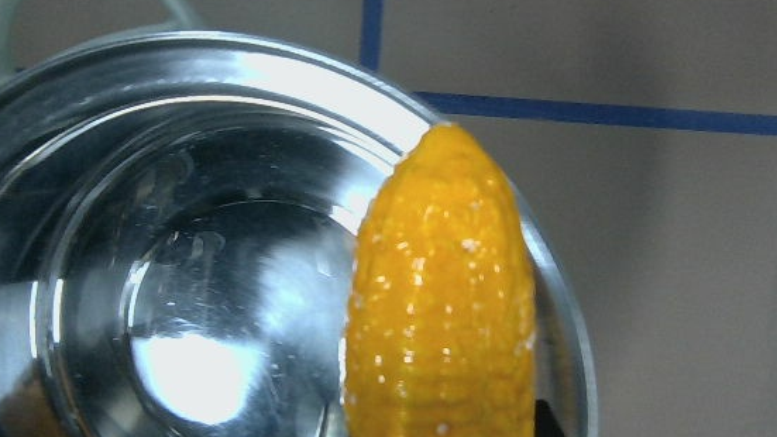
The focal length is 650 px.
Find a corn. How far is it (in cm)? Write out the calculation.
Pixel: (437, 386)
Opposite edges: (346, 334), (533, 334)
Size in the image = 533 − 346 = 187 px
Actual size ≈ 3.9 cm
Depth = focal length × actual size ÷ size in the image = 650 × 3.9 ÷ 187 = 13.6 cm
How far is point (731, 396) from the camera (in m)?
0.340
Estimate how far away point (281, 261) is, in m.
0.290
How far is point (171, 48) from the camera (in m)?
0.201
